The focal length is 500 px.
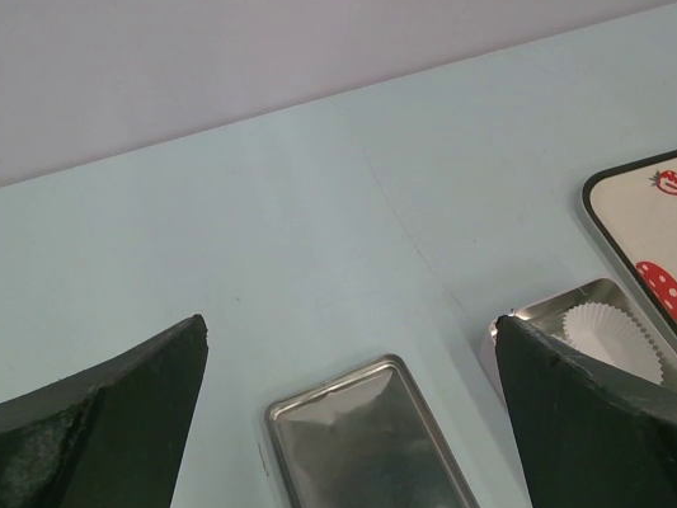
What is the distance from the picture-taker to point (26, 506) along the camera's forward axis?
0.227 ft

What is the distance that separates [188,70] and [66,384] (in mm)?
484

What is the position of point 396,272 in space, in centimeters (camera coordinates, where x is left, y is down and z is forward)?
(-5.4, 1.7, 45.4)

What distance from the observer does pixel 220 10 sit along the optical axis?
0.483m

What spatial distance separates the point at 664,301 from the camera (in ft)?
1.348

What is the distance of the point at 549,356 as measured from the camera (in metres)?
0.108

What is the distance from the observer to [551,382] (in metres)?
0.105

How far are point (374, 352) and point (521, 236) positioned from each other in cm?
18.3

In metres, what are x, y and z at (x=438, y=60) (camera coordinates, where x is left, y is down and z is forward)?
(-0.123, -0.237, 0.611)

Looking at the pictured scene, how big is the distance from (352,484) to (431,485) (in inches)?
2.24

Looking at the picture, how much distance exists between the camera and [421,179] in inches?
20.31

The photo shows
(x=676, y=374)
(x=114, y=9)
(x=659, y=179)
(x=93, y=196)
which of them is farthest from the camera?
(x=93, y=196)

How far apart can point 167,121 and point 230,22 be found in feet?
0.433

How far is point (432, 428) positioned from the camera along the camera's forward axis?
37.1 cm

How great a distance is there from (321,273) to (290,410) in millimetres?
129

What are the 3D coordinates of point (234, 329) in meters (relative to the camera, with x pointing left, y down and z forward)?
(0.091, 0.066, 0.434)

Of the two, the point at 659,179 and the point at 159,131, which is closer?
the point at 659,179

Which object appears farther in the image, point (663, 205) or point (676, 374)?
point (663, 205)

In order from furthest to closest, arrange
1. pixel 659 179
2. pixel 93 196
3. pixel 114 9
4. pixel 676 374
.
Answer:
pixel 93 196, pixel 659 179, pixel 114 9, pixel 676 374

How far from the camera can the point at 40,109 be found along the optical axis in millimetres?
502

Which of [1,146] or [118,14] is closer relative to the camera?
[118,14]

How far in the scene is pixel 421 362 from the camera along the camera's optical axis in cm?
40.3

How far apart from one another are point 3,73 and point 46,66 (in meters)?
0.036
